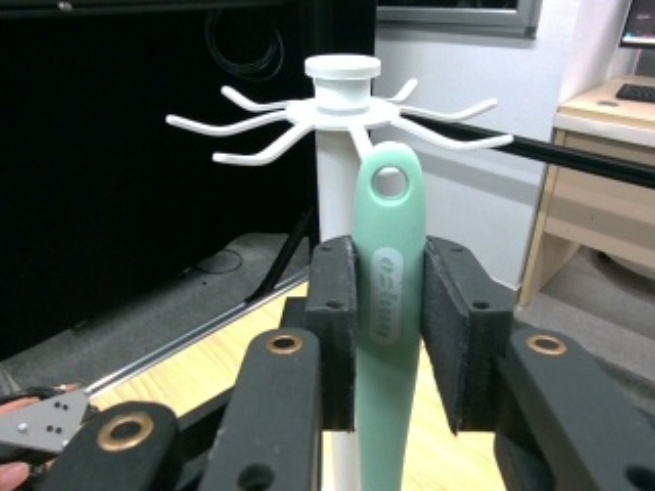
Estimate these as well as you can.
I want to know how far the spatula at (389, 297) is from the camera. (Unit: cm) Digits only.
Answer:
10.8
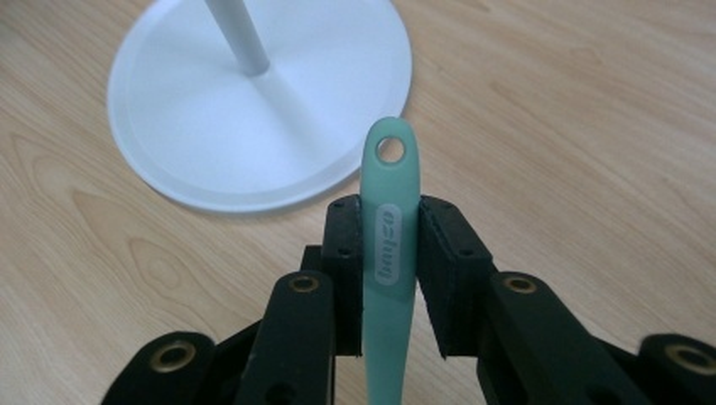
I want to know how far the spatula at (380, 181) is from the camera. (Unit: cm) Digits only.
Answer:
9.5
